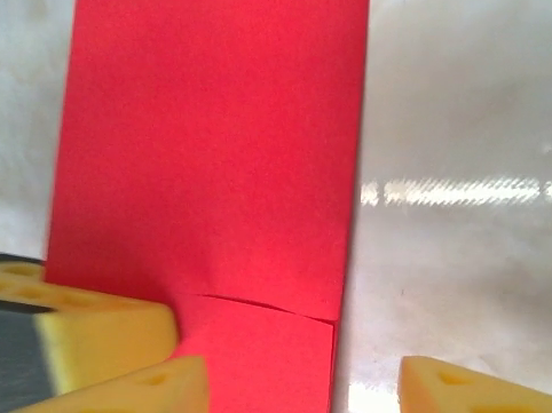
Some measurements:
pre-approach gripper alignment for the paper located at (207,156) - Left 31 mm, then up 23 mm
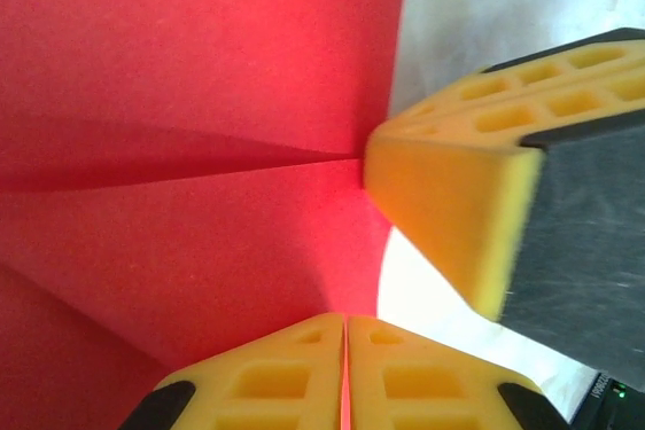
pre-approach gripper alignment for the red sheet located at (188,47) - Left 26 mm, then up 58 mm
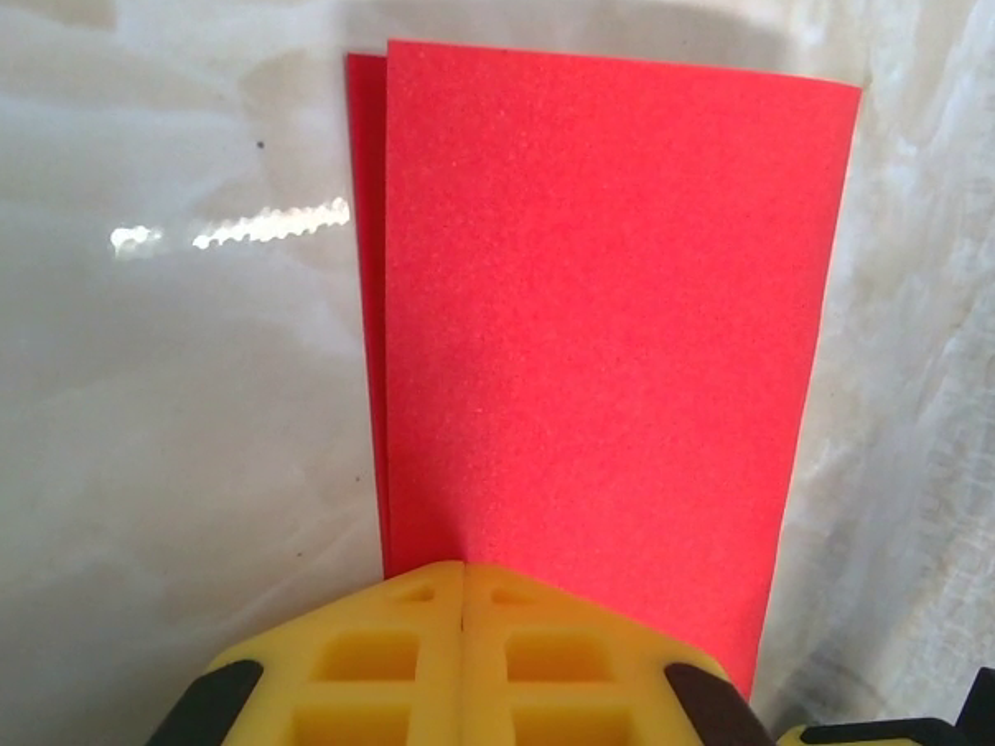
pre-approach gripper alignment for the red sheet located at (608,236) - Right 21 mm, then up 46 mm
